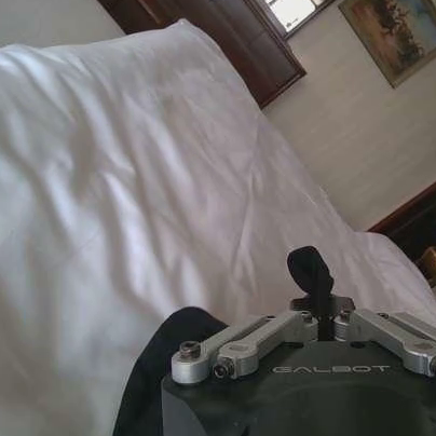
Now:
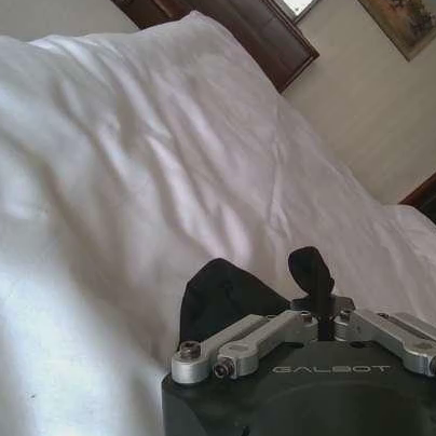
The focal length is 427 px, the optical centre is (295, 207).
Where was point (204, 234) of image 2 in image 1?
[156, 295]
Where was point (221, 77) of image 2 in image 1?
[202, 95]
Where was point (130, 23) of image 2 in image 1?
[113, 24]
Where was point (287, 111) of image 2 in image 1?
[268, 132]
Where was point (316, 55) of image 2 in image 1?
[303, 73]
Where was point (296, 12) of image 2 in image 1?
[287, 28]
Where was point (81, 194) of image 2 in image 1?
[10, 256]
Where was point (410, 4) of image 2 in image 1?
[400, 33]
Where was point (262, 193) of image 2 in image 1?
[230, 235]
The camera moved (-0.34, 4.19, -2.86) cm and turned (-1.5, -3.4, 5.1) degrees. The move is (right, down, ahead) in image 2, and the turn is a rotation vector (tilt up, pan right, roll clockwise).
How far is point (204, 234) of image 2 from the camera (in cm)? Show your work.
Match in image 1: (156, 295)
Lens distortion: small
Corrected for the turn = (156, 295) rotated by (1.5, 3.4, -5.1) degrees = (192, 293)
Shift in y = 293 − 234 = 59 px
Pixels from centre = 293 − 207 = 86 px
Depth = (focal length × move down − pixels from centre × move ahead) ÷ shift = (427 × 4.19 − 86 × (-2.86)) ÷ 59 = (1789.13 − (-245.96)) ÷ 59 = 2035.09 ÷ 59 = 34.5 cm
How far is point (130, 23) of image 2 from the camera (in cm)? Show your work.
Match in image 1: (113, 24)
Lens distortion: small
Corrected for the turn = (113, 24) rotated by (1.5, 3.4, -5.1) degrees = (125, 31)
Shift in y = 31 − 23 = 8 px, too small to triangulate
Depth ≈ 136.7 cm
